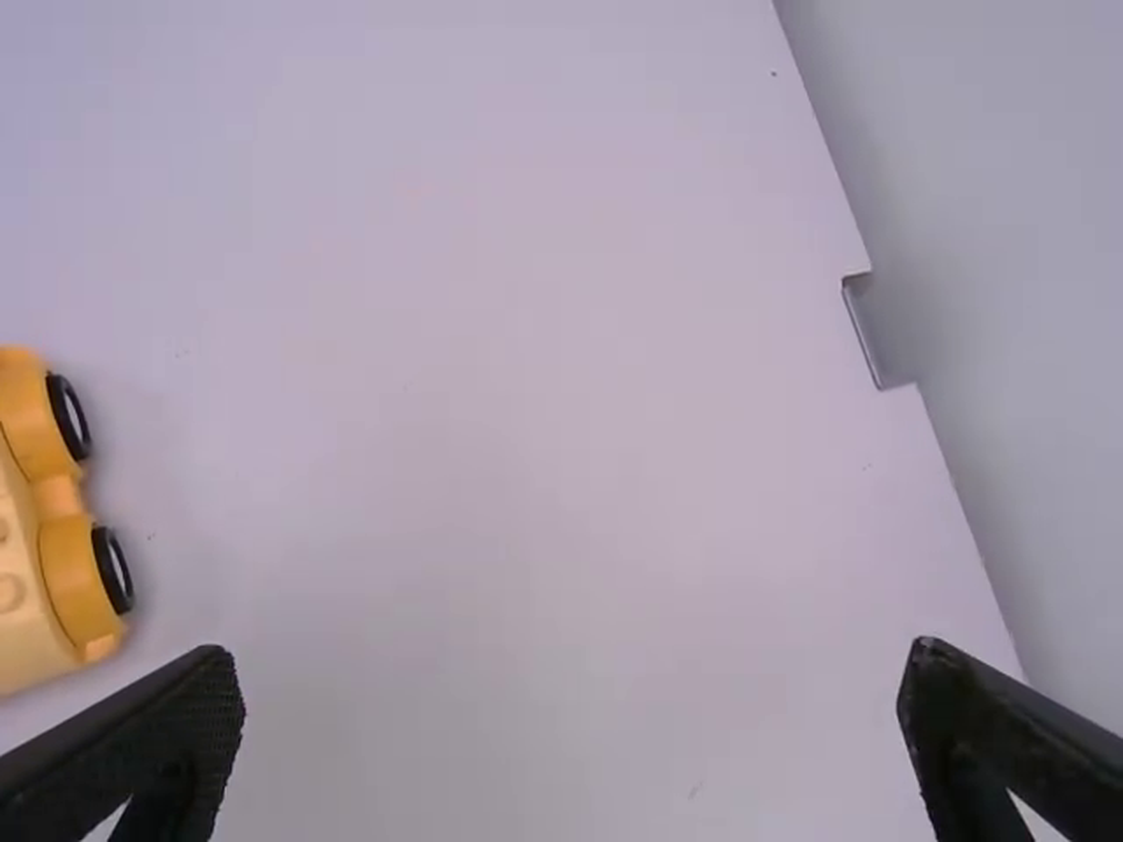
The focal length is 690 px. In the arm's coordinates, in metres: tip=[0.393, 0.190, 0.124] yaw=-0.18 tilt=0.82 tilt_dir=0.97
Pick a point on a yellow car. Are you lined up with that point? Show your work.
Yellow car: at (64, 570)
Where the gripper would land if lowered straight down: (383, 648)
Gap right in the image ≈ -0.090 m
Gap up in the image ≈ 0.021 m
Image right, in the arm's axes = (cos(yaw), sin(yaw)) = (cos(-0.18), sin(-0.18)) = (0.984, -0.179)
Image up, in the arm's axes = (-sin(yaw), cos(yaw)) = (0.179, 0.984)
Move = gap right × image right + gap up × image up = -0.090 × (0.984, -0.179) + 0.021 × (0.179, 0.984) = (-0.085, 0.037) m
Goal = tip + move = (0.393, 0.190) + (-0.085, 0.037) = (0.308, 0.227) m
Distance to move = √((-0.085)² + 0.037²) = 0.093 m
Lined up (within 0.02 m)? 0.093 ≥ 0.02, so no
